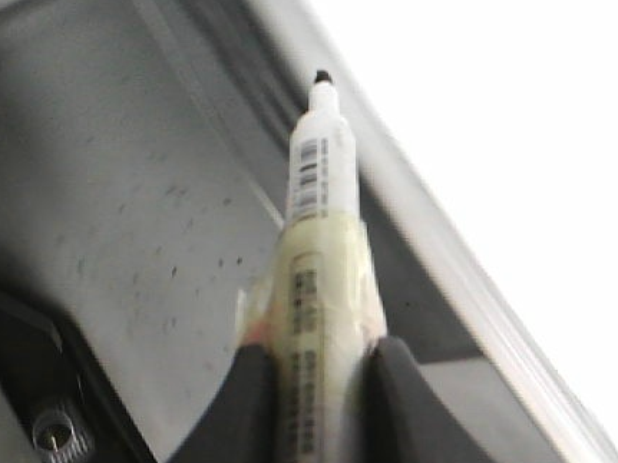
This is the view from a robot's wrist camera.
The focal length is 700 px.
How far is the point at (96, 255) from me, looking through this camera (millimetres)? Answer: I'd say 1104 millimetres.
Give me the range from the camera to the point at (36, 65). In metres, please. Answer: Close to 1.16 metres.
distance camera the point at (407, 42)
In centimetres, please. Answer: It's 27 centimetres away.
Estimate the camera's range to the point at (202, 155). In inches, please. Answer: It's roughly 45 inches from the lens.
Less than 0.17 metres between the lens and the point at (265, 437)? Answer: Yes.
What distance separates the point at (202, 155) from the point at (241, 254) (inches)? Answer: Looks like 7 inches.
